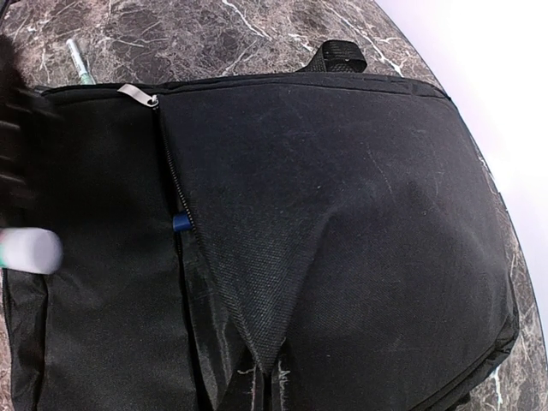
How far is the spot at (139, 312) from where the picture was taken (centimetres)? No need to be exact. Digits only.
16
Would you say the spot at (240, 166) sits under 20 centimeters away from the camera? (yes/no)
Yes
farther from camera: the spot at (244, 133) or the spot at (185, 20)?
spot at (185, 20)
How far apart are the spot at (185, 20) and the spot at (139, 312) in real space, point to point (centimetres)? No need to be exact. Digits only.
38
I want to know how far the spot at (121, 334) is from the spot at (423, 321). Answer in centimetres. No need to be exact. Digits only.
19
